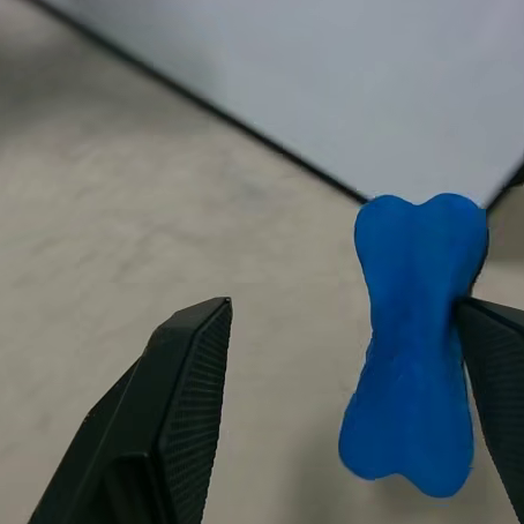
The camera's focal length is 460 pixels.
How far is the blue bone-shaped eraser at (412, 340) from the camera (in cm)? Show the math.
Real span ~ 6.5 cm
Opposite edges: (403, 475), (423, 204)
Span in the image = sqrt((423 - 403)**2 + (475 - 204)**2) = 272 px
Depth = focal length * real span / span in the image = 460 * 6.5 / 272 = 11.0 cm
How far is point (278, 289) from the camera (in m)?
0.210
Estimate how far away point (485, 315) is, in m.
0.089
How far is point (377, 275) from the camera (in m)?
0.110
